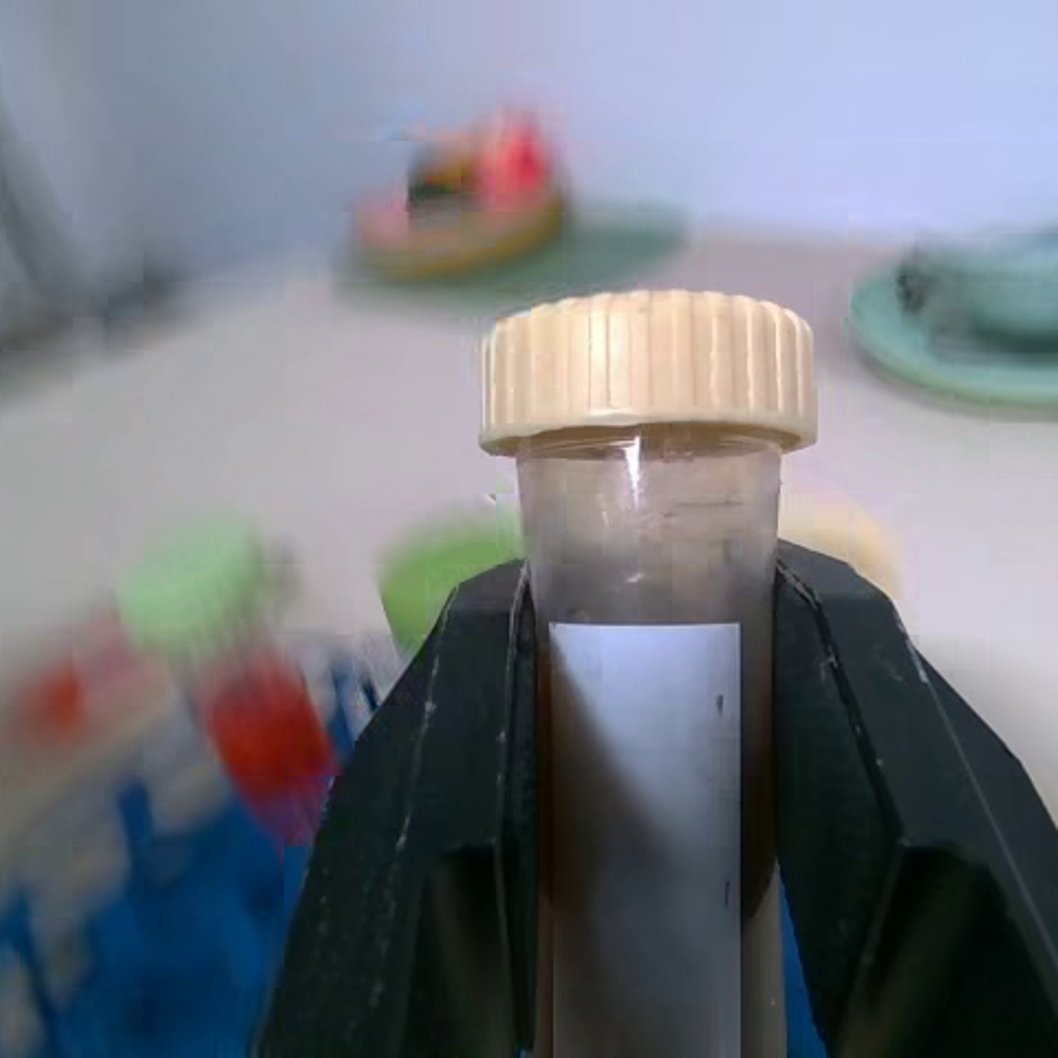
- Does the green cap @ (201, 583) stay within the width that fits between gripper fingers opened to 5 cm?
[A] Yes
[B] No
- [A] Yes
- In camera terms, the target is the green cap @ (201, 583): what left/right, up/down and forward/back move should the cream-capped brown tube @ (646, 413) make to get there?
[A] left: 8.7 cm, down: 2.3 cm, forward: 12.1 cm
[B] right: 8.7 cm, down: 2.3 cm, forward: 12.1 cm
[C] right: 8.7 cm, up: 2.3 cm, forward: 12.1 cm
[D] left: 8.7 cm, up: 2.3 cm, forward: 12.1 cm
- [A] left: 8.7 cm, down: 2.3 cm, forward: 12.1 cm
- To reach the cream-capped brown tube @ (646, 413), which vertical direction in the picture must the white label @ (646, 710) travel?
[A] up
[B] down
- [A] up
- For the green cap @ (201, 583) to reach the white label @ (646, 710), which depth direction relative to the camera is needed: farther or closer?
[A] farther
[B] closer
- [B] closer
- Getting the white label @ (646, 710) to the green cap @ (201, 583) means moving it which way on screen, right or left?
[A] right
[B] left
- [B] left
